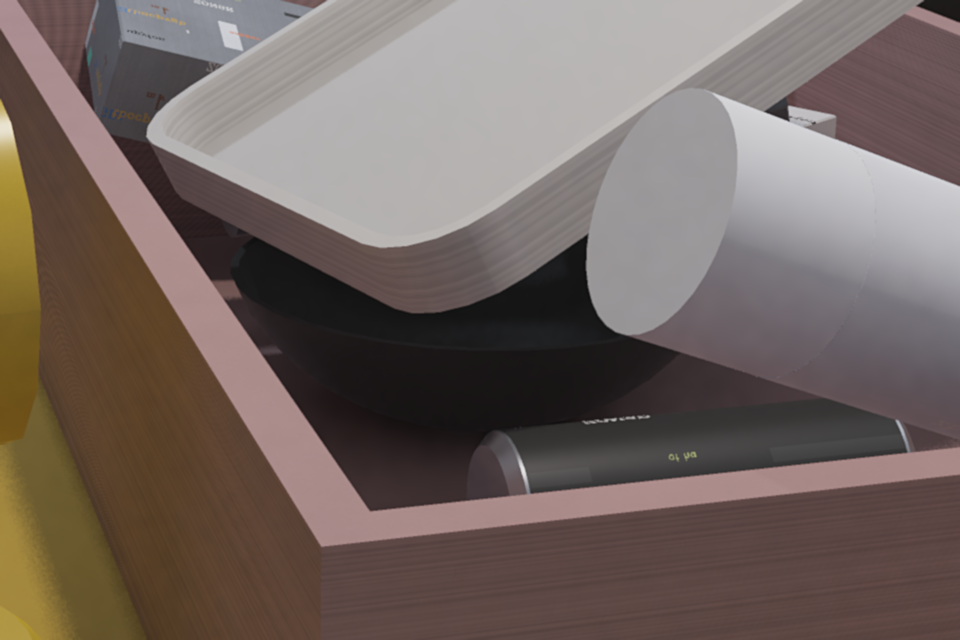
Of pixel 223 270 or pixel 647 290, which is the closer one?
pixel 647 290

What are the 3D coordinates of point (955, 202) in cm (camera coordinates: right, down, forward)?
(11.4, -2.8, 53.2)

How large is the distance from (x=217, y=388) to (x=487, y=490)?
0.17 metres

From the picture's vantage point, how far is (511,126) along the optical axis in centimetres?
72.9

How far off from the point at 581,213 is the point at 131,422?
0.477ft

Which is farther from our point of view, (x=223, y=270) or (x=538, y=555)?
(x=223, y=270)

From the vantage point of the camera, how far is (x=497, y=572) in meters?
0.45

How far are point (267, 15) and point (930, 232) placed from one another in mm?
501

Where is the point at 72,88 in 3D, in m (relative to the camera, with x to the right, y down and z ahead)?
(-0.146, -0.083, 0.796)

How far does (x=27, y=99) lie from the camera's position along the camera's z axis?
825mm

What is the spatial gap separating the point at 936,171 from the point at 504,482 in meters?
0.38

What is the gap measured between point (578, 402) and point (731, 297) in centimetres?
28.4

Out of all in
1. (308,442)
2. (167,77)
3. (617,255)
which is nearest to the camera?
(308,442)

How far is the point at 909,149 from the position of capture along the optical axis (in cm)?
97.9

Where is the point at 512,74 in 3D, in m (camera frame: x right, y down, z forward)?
(0.011, -0.085, 0.766)

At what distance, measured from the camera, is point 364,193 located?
0.73 meters

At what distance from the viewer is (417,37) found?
832 millimetres

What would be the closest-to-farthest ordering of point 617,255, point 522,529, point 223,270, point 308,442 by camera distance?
point 522,529 < point 308,442 < point 617,255 < point 223,270

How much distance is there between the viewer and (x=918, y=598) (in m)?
0.48

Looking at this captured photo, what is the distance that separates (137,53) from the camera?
2.918ft

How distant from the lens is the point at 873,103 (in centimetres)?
100.7

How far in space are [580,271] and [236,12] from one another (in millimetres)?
192
